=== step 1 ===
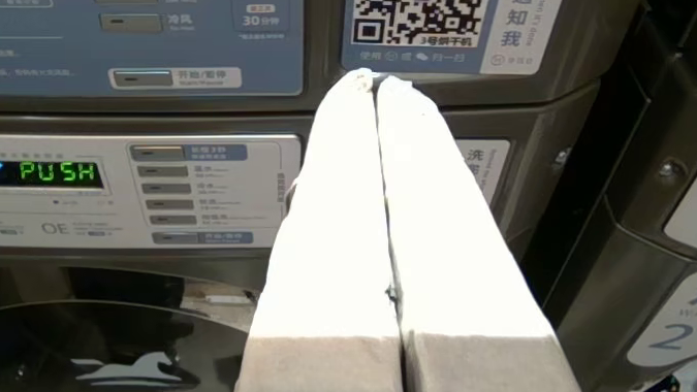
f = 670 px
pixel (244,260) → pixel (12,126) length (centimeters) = 17.2
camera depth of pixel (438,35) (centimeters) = 32.4
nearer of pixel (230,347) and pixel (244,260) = pixel (244,260)
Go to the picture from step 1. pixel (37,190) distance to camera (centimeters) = 38.8
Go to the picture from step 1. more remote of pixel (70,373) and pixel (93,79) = pixel (70,373)
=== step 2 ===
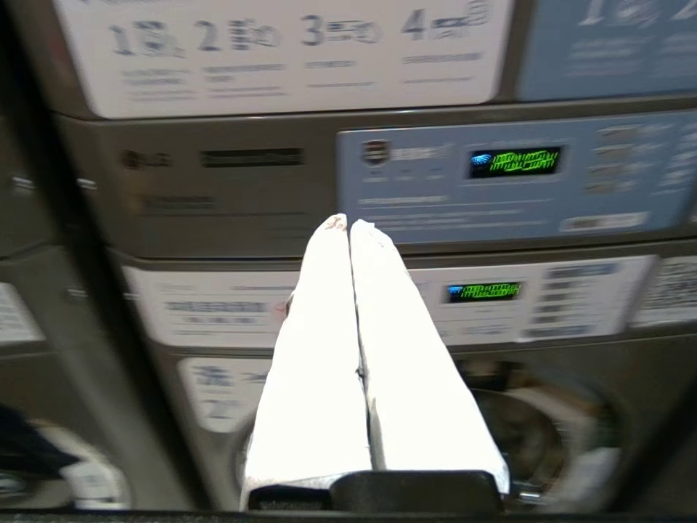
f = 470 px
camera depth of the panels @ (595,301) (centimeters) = 48.0
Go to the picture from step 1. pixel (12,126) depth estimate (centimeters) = 34.8
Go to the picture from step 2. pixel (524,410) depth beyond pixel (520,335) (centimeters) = 11.2
